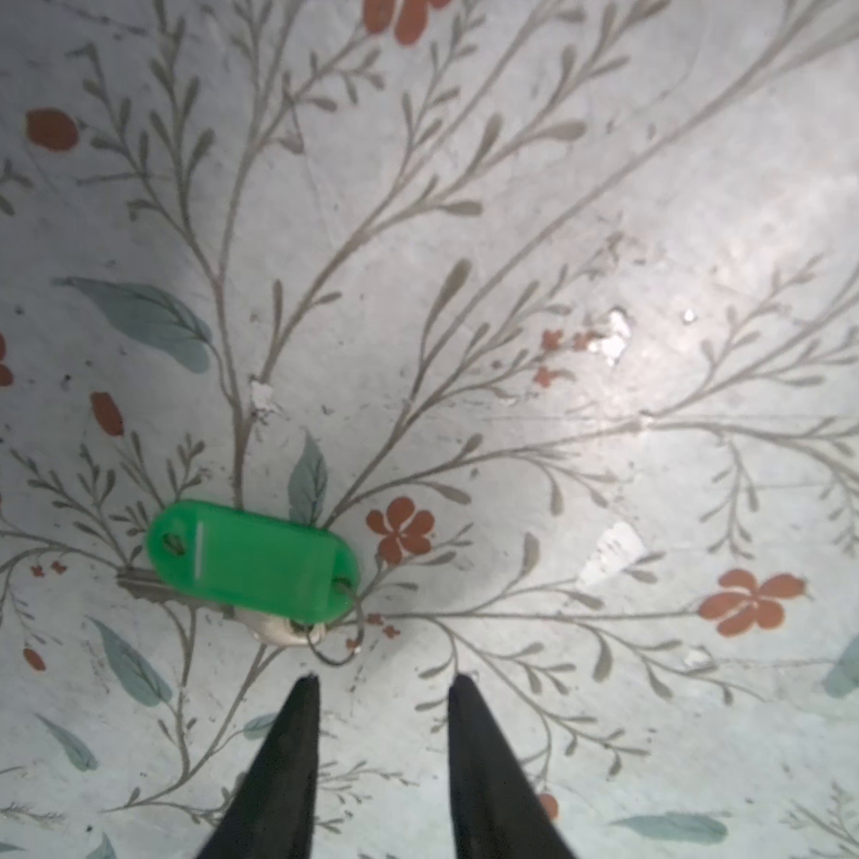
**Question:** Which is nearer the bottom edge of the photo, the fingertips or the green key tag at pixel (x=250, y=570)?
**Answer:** The fingertips.

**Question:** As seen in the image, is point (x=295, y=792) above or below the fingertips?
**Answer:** Below.

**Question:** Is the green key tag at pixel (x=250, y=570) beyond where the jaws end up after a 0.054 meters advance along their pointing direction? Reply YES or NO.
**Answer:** NO.

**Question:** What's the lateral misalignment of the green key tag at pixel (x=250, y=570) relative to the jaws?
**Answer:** 1.1 inches to the left.

